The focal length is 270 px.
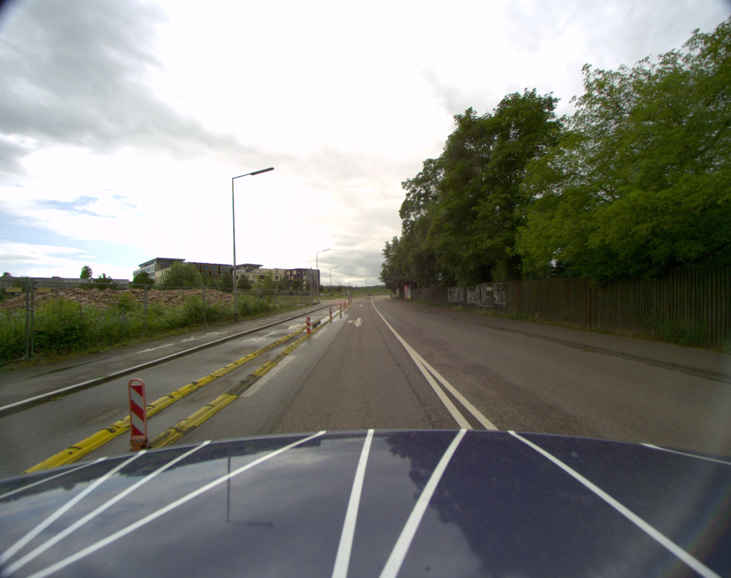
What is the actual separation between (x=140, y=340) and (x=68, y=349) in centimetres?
219

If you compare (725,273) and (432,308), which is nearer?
(725,273)

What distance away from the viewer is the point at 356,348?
861 centimetres

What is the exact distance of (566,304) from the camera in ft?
36.8

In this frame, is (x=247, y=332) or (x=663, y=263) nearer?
(x=663, y=263)

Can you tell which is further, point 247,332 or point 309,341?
point 247,332

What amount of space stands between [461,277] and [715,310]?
15294mm

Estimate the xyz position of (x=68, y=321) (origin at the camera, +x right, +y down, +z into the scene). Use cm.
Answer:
(-821, 91, 776)

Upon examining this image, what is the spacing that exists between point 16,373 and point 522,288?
17706 millimetres

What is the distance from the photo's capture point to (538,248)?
9.09m

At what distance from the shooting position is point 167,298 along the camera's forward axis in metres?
24.2

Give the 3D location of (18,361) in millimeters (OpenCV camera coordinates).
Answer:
(-8414, 1752, 6810)

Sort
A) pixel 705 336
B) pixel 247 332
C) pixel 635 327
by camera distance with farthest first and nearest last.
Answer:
pixel 247 332
pixel 635 327
pixel 705 336

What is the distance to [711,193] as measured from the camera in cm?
510

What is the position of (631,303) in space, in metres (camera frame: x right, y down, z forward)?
(8.64, 0.46, 8.64)

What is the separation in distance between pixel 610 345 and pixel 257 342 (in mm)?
11577

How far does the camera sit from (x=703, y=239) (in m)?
6.49

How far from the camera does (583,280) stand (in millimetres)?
9847

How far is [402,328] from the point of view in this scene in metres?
13.5

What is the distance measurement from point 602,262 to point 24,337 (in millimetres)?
17370

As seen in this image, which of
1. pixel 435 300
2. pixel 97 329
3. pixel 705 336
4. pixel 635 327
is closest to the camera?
pixel 705 336

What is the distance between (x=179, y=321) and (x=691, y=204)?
16.1 metres

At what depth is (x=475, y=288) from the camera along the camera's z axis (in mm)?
19054
